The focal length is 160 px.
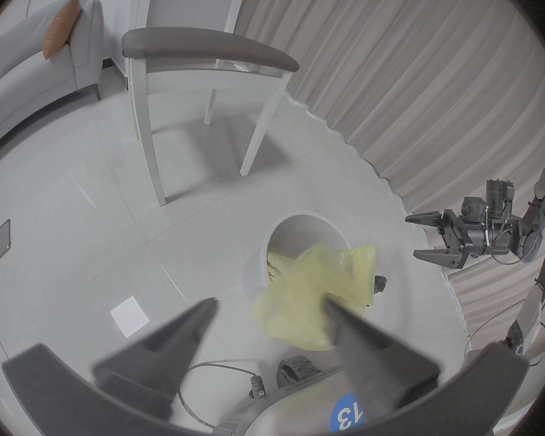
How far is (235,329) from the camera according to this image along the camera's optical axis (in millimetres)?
394

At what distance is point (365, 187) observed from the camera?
1031 millimetres

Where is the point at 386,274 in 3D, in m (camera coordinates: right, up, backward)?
(0.589, -0.293, -0.734)

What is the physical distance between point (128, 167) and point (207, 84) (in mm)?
464

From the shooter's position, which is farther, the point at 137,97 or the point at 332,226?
the point at 332,226

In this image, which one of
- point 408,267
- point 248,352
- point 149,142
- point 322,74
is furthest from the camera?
point 322,74

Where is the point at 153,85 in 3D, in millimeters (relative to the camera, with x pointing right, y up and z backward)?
(-200, 226, -186)

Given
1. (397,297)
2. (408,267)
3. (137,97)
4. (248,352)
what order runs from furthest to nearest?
(408,267)
(397,297)
(248,352)
(137,97)

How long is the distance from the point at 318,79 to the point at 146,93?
145.7 cm

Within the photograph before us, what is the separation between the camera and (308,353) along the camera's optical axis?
0.432 m

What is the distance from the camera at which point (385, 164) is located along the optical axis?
1.131m

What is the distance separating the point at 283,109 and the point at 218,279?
1.248 m

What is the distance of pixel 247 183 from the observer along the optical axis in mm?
643

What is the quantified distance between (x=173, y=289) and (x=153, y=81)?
18.59 inches

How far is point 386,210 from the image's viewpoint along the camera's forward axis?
1.023 m

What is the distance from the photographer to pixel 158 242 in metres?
0.413

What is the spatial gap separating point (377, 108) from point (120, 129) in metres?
1.571

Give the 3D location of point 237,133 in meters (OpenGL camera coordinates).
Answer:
(-0.174, 0.431, -0.771)

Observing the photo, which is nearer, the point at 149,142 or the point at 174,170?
the point at 149,142

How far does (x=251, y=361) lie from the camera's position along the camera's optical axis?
1.199 ft

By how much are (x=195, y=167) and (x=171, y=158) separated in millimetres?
110

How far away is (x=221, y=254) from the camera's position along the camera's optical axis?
0.478 meters

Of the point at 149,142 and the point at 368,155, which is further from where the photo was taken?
the point at 368,155
